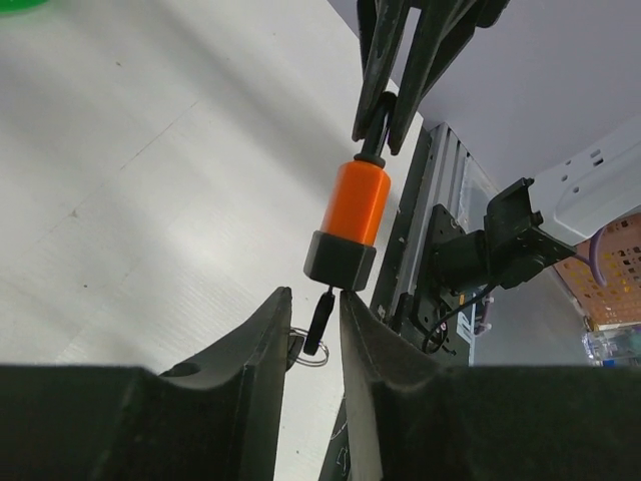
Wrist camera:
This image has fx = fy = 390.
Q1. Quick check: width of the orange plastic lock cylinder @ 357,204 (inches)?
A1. 0.7

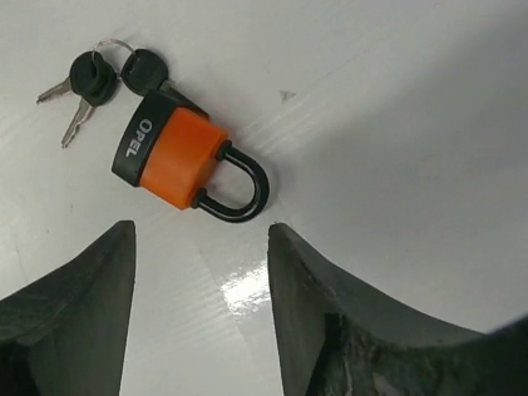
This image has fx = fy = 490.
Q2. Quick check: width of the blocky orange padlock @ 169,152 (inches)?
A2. 1.6

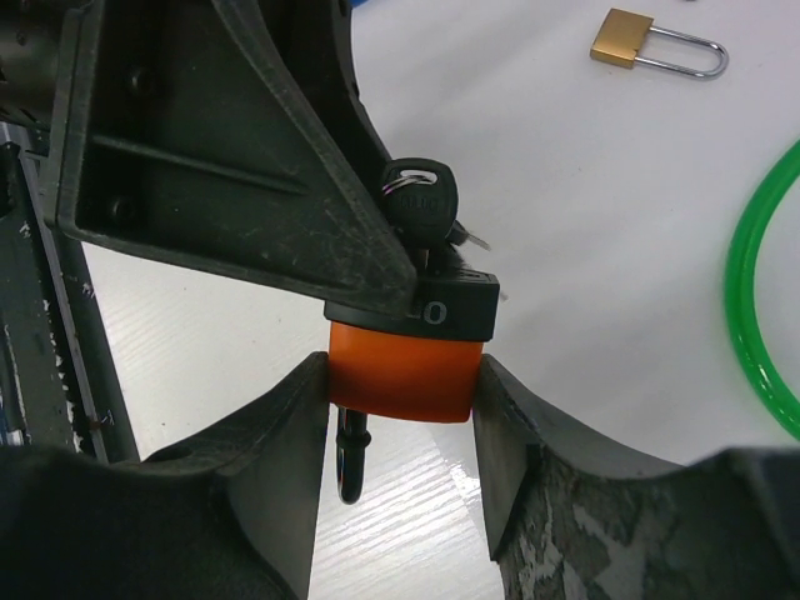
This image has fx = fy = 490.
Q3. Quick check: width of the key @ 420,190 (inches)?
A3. 0.7

